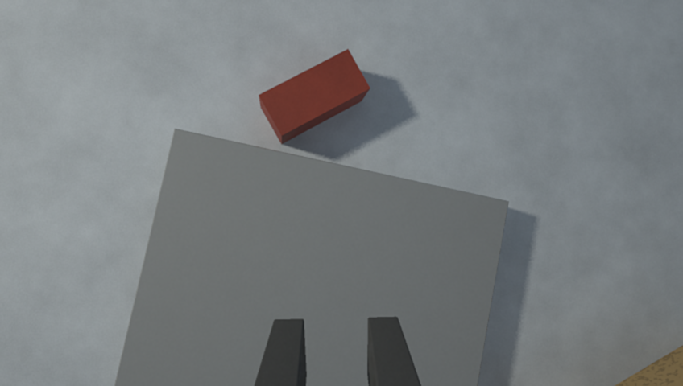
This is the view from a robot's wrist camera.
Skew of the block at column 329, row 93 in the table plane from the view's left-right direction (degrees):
30 deg
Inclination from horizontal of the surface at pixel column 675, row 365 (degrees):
90 deg
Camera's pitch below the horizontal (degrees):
82 deg
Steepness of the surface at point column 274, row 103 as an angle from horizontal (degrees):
0 deg
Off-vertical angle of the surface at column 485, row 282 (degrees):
90 deg
